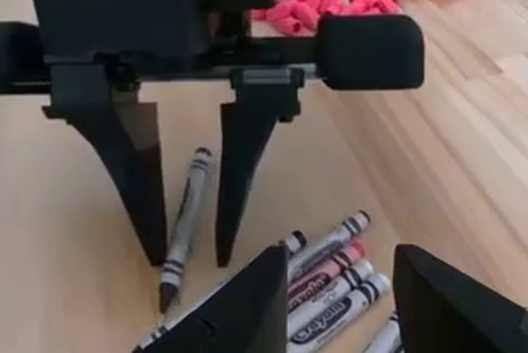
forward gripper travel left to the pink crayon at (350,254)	11 centimetres.
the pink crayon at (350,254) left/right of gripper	Right.
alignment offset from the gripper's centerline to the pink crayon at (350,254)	Right 1 centimetre, down 6 centimetres.
